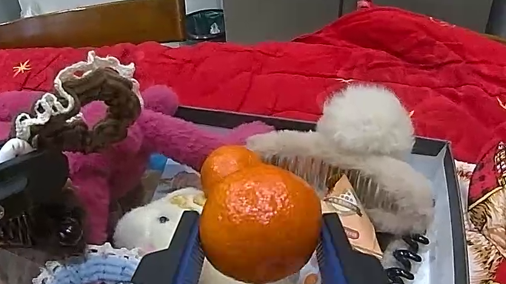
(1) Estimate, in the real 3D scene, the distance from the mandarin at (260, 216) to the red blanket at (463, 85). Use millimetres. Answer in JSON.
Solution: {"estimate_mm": 309}
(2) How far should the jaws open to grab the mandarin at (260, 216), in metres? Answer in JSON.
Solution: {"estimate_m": 0.04}
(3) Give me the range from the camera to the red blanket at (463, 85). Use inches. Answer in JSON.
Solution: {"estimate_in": 13}
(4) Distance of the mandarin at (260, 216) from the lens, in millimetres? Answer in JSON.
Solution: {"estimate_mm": 101}
